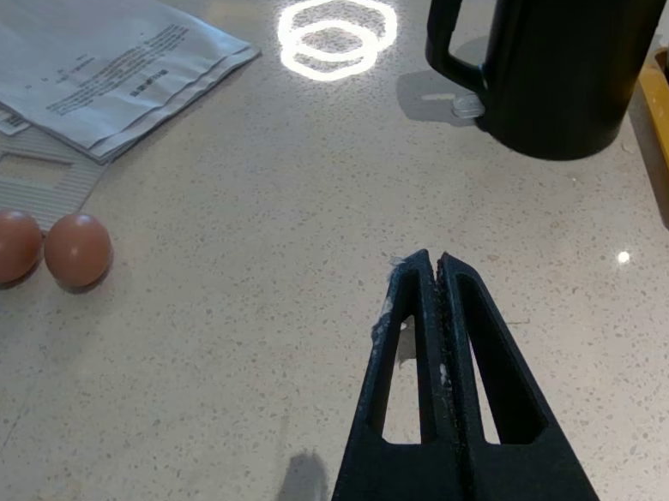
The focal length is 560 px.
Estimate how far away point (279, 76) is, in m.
0.565
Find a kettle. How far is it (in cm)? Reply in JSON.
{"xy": [551, 83], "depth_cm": 44.1}
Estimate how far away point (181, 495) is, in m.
0.339
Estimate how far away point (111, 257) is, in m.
0.438
